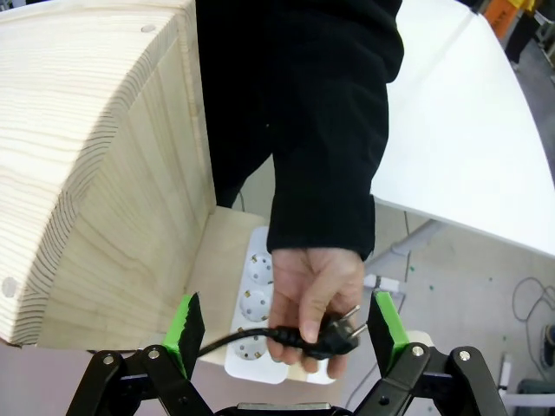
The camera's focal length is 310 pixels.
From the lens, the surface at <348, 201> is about 24.7cm away.
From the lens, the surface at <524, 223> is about 57.3cm away.
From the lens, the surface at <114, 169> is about 14.0cm away.
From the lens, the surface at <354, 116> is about 25.1cm away.
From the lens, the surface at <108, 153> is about 13.0cm away.
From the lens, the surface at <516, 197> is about 60.0cm away.
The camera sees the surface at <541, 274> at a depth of 153.1cm.
